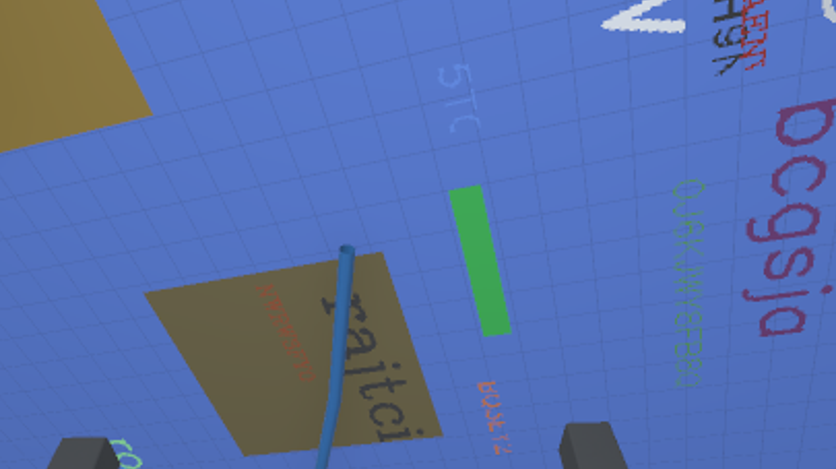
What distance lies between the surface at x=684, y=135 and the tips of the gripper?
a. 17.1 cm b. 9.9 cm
b. 9.9 cm

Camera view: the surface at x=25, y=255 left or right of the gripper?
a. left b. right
a. left

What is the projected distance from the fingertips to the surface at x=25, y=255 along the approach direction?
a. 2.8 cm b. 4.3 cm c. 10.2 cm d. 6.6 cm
d. 6.6 cm

